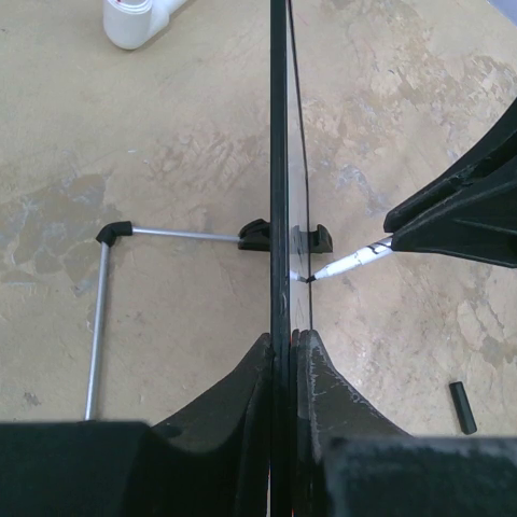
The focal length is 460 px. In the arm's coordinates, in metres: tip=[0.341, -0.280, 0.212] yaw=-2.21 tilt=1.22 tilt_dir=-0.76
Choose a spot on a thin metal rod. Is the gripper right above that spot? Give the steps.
Thin metal rod: pixel (105, 247)
Spot straight below the gripper: (212, 392)
Offset right in the picture ≈ -0.083 m
Offset up in the picture ≈ 0.094 m
Picture right, in the arm's axes = (cos(yaw), sin(yaw)) = (cos(-2.21), sin(-2.21)) = (-0.597, -0.803)
Picture up, in the arm's axes = (-sin(yaw), cos(yaw)) = (0.803, -0.597)
Move = offset right * picture right + offset up * picture up = -0.083 * (-0.597, -0.803) + 0.094 * (0.803, -0.597) = (0.125, 0.011) m
Goal = tip + move = (0.341, -0.280) + (0.125, 0.011) = (0.466, -0.269) m
Distance to move = sqrt(0.125^2 + 0.011^2) = 0.125 m
Lined up (within 0.02 m)? 0.125 >= 0.02, so no
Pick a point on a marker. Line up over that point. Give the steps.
Marker: pixel (377, 250)
Spot straight below the gripper: (212, 392)
Offset right in the picture ≈ 0.077 m
Offset up in the picture ≈ 0.074 m
Picture right, in the arm's axes = (cos(yaw), sin(yaw)) = (cos(-2.21), sin(-2.21)) = (-0.597, -0.803)
Picture up, in the arm's axes = (-sin(yaw), cos(yaw)) = (0.803, -0.597)
Move = offset right * picture right + offset up * picture up = 0.077 * (-0.597, -0.803) + 0.074 * (0.803, -0.597) = (0.013, -0.106) m
Goal = tip + move = (0.341, -0.280) + (0.013, -0.106) = (0.354, -0.386) m
Distance to move = sqrt(0.013^2 + (-0.106)^2) = 0.107 m
Lined up already (within 0.02 m)? 0.107 >= 0.02, so no
